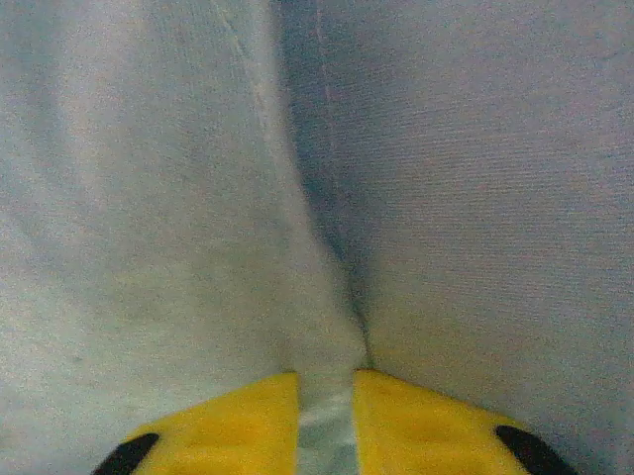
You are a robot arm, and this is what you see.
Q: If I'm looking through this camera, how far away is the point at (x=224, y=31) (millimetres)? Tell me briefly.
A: It's roughly 77 mm from the lens.
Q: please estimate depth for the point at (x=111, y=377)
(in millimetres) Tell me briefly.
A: 105 mm, roughly.
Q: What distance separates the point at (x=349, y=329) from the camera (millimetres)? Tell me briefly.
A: Maybe 85 mm.
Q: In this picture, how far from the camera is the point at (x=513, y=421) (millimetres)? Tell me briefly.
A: That's 70 mm.
